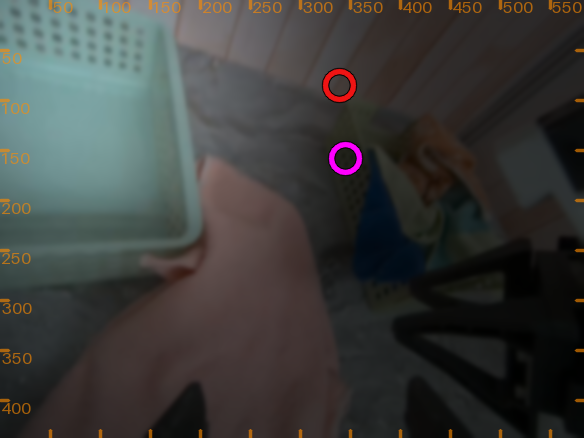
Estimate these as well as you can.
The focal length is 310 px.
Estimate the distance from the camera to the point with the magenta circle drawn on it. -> 45.6 centimetres, roughly.
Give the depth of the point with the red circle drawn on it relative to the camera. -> I'd estimate 59.4 centimetres.
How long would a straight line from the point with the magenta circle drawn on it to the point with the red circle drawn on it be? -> I'd say 20.9 centimetres.
